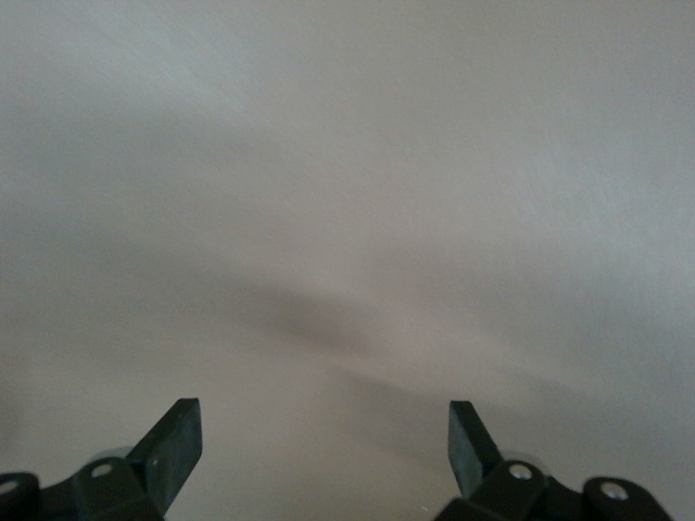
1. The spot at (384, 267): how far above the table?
0.0 cm
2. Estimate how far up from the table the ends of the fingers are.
6.6 cm
